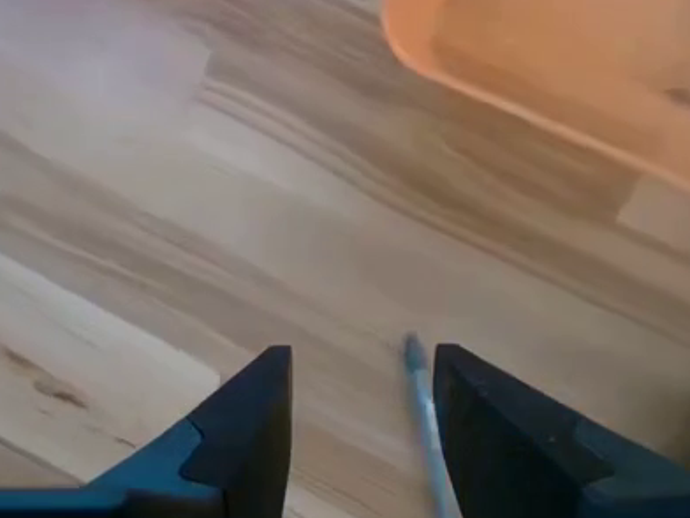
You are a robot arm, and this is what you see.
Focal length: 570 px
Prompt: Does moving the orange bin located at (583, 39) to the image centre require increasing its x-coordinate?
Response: no

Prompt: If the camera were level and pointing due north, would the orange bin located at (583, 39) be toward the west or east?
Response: east

